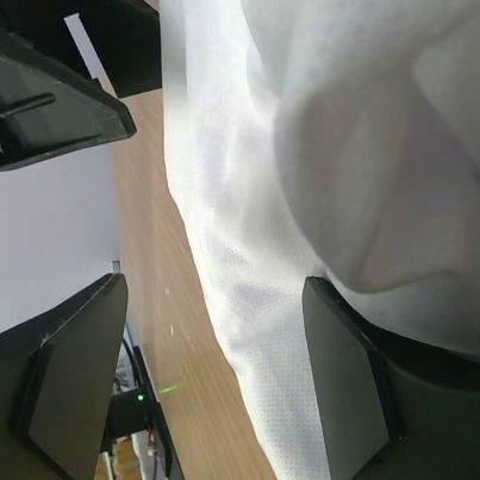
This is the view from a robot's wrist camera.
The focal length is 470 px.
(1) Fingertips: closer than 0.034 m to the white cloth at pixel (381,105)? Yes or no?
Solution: no
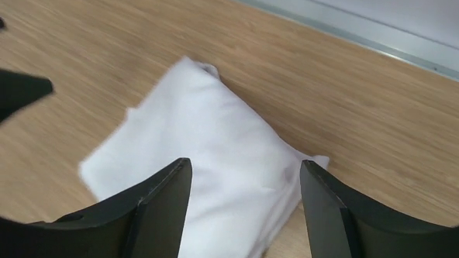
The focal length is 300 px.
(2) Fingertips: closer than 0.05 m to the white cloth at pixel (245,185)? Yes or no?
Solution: no
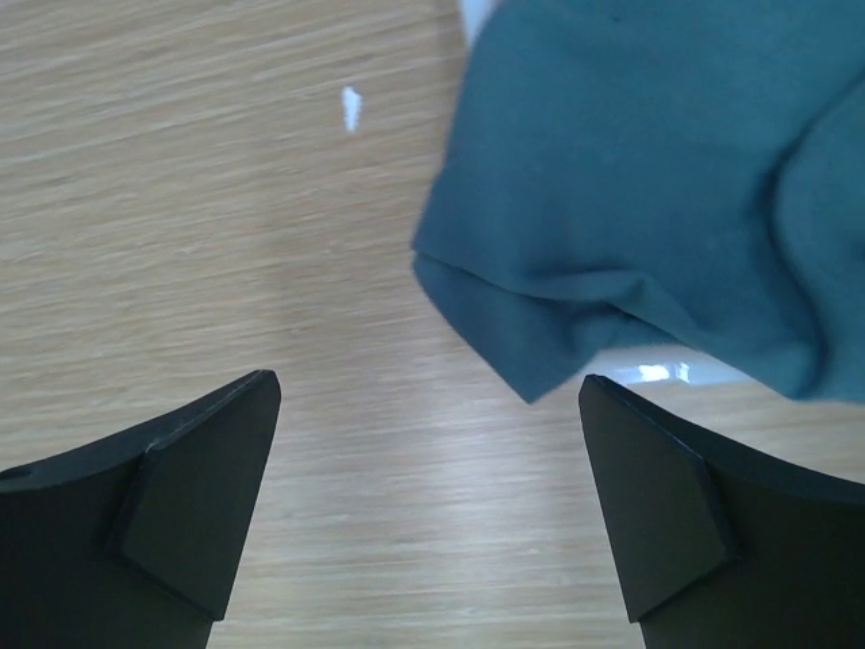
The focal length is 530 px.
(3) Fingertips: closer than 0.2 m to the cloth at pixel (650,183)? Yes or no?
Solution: yes
